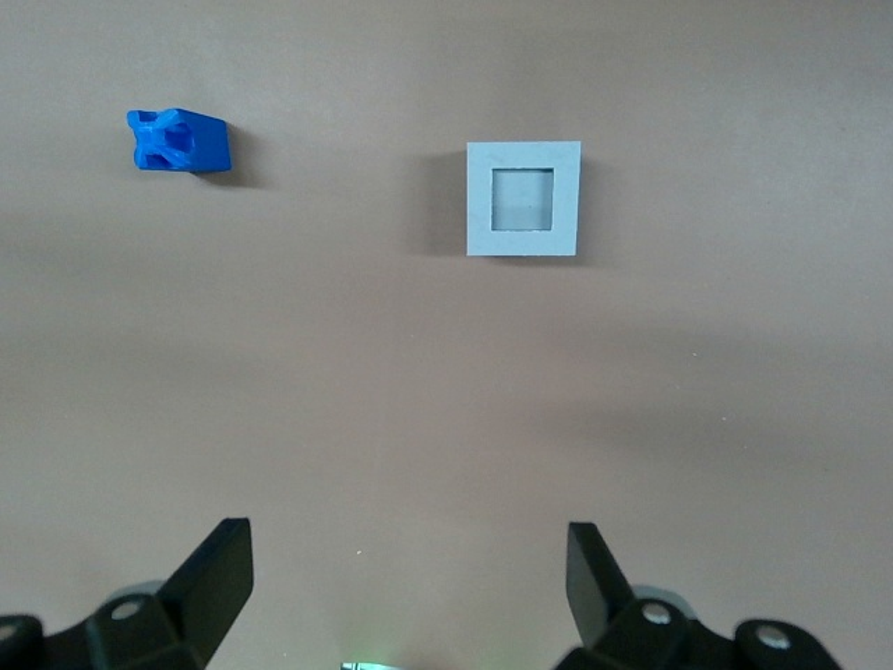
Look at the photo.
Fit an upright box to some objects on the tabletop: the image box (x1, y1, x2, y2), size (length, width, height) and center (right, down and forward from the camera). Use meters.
- blue plastic block: [127, 109, 232, 172], [0.052, 0.046, 0.083], [-0.228, -0.167, 0.470] m

